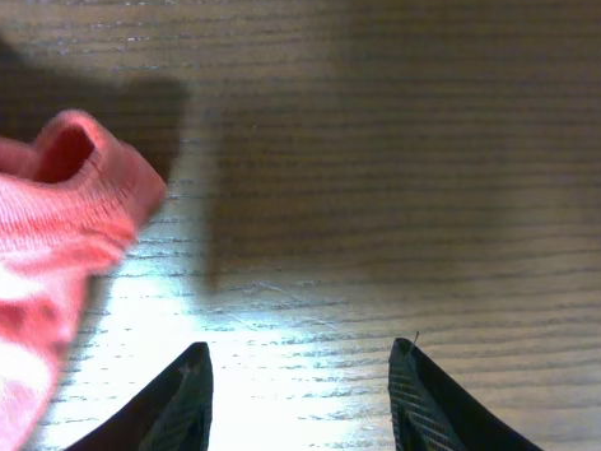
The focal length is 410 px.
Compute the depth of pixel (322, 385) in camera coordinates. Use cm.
12.6
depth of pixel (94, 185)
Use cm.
9.6
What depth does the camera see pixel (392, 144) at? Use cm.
11.7
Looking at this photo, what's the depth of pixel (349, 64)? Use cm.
11.2
